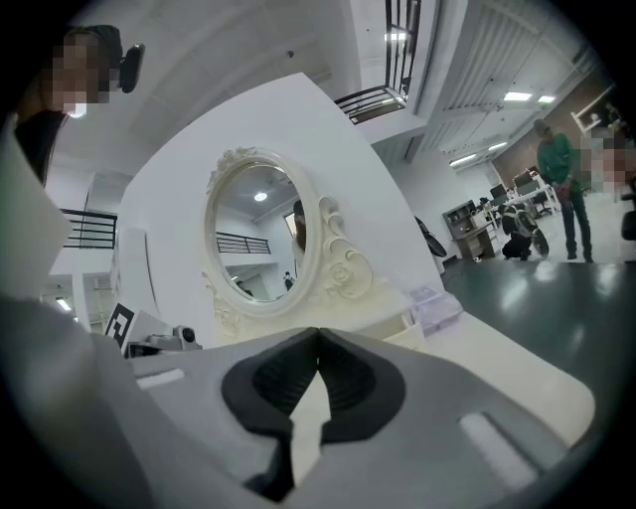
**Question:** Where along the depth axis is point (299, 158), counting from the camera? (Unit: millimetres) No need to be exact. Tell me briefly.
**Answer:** About 483 mm.

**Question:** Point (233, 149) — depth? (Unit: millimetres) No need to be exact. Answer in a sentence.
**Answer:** It's about 514 mm away.

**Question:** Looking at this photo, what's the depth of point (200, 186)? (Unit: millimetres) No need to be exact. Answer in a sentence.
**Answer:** I'd say 606 mm.

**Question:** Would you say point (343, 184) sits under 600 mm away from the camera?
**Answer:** Yes

